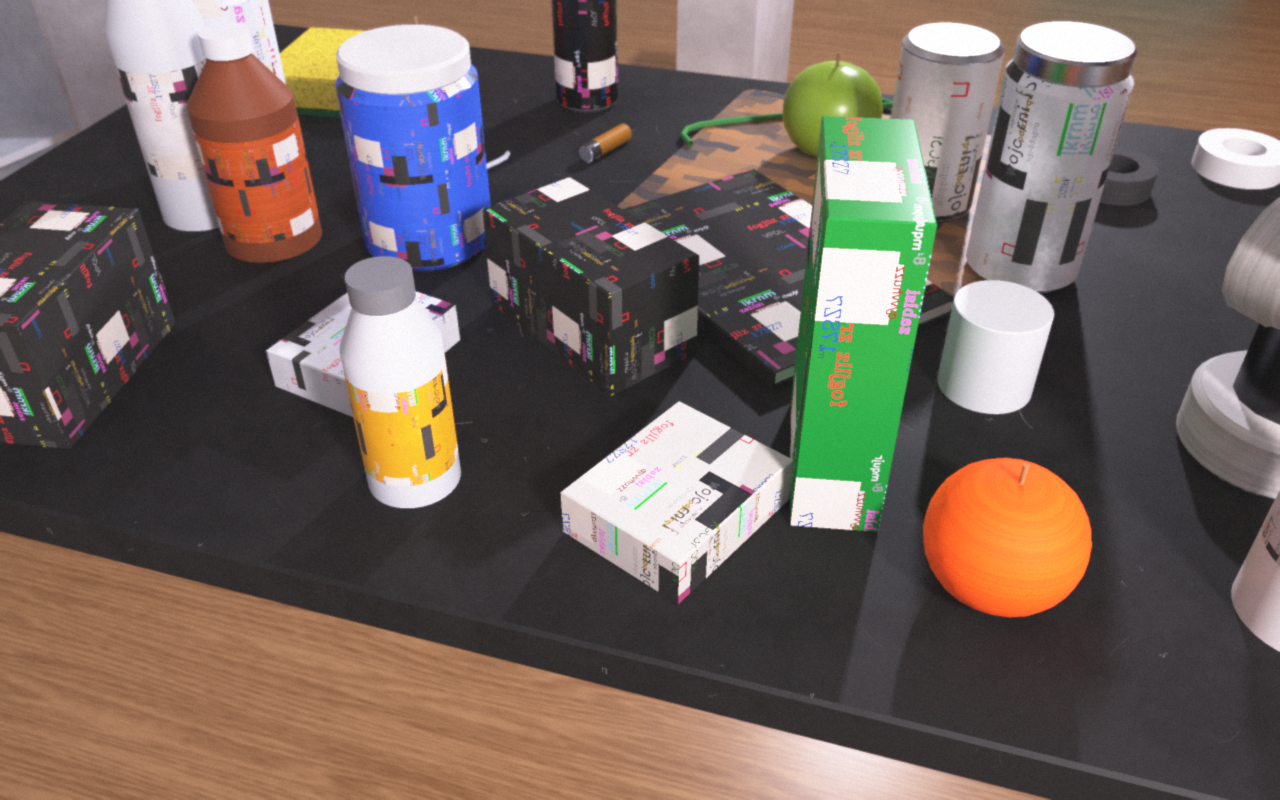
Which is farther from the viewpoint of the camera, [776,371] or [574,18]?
[574,18]

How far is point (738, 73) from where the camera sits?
1.977 meters

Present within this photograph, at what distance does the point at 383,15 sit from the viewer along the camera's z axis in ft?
9.772

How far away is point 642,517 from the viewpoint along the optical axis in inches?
19.80

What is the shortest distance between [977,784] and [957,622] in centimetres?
74.9

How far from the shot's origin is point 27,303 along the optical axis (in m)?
0.549

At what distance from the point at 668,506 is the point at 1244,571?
0.861 feet

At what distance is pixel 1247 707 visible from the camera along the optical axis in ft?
1.489

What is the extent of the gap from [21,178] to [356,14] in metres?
2.351

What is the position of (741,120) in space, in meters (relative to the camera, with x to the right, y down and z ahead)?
(0.084, -0.232, 0.899)

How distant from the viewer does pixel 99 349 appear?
0.601 m

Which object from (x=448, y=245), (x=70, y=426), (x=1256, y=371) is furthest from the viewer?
(x=448, y=245)

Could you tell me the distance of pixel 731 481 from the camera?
522 mm

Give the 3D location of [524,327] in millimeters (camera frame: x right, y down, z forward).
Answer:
(-71, -45, 669)

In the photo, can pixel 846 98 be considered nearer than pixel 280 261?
No

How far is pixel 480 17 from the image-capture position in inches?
116.70

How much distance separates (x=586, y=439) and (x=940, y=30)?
0.381 m
